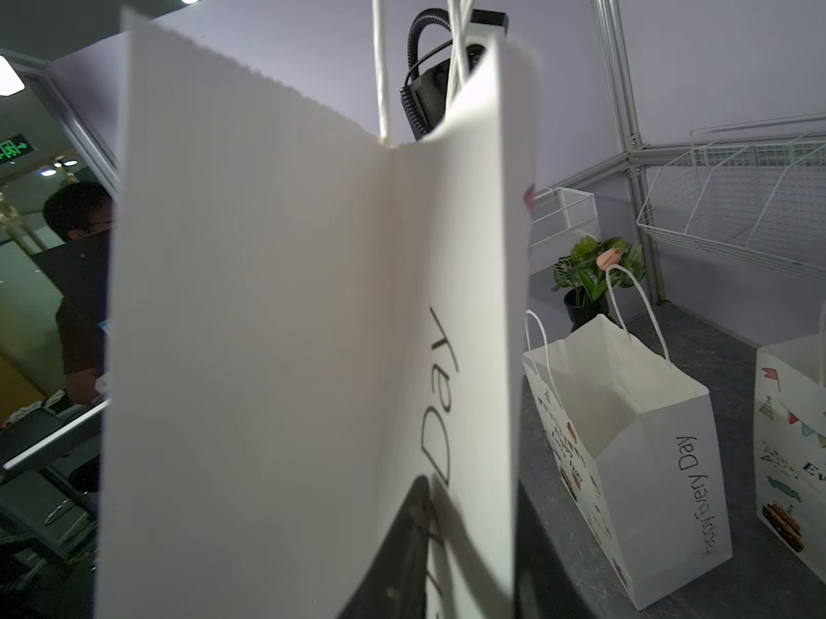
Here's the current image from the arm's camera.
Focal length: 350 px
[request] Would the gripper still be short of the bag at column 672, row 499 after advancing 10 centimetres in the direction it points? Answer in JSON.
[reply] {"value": true}
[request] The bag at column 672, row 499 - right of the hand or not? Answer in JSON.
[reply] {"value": true}
